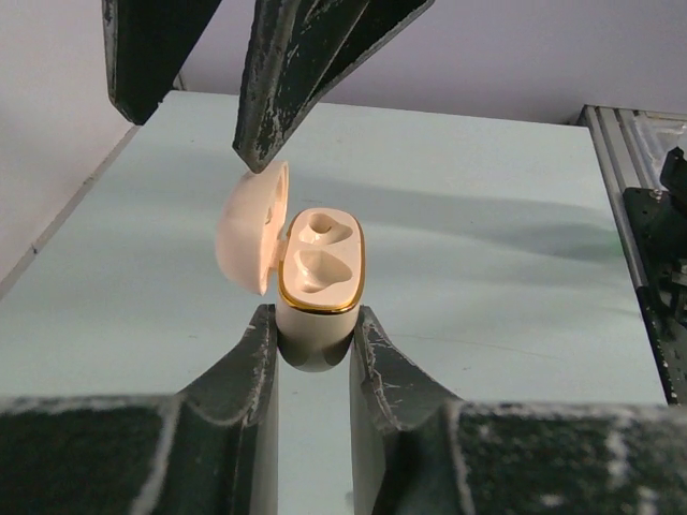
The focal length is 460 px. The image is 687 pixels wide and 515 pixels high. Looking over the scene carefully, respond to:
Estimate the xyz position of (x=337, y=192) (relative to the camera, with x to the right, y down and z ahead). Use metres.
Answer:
(-0.009, -0.088, 0.631)

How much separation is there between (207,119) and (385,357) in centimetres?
73.8

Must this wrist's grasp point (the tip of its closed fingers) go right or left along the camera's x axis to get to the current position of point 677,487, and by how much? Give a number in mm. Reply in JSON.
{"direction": "right", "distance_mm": 30}

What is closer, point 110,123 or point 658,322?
point 658,322

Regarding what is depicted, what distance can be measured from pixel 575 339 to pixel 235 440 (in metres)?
0.511

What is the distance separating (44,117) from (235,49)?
13.75 inches

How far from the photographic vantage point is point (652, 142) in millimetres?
703

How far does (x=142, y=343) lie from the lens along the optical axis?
473mm

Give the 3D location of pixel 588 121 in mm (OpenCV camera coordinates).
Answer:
(392, -217, 749)

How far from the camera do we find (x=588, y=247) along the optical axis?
568 mm

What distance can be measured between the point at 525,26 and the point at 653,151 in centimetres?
26.4

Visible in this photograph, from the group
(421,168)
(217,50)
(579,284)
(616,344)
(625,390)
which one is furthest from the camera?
(217,50)

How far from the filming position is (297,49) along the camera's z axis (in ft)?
0.363

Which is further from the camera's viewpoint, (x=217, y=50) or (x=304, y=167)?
(x=217, y=50)

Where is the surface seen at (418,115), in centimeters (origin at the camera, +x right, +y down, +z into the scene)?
(12.1, -23.2, 75.8)

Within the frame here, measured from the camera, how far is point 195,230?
582 mm

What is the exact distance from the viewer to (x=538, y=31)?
69.6cm

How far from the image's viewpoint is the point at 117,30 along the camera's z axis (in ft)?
0.382

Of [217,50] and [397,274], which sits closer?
[397,274]

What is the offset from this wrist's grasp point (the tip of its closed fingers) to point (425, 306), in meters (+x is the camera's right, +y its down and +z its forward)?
(0.096, 0.034, 0.360)

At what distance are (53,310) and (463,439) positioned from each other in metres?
0.574

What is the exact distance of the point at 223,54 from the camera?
80.4cm

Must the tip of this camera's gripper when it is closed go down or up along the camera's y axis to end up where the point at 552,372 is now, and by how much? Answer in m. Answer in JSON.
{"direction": "down", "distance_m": 0.094}

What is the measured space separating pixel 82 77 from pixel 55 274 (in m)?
0.286

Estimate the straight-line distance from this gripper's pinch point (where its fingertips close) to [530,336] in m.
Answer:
0.397

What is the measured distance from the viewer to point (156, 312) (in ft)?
1.637

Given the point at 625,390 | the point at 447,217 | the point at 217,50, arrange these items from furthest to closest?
the point at 217,50, the point at 447,217, the point at 625,390
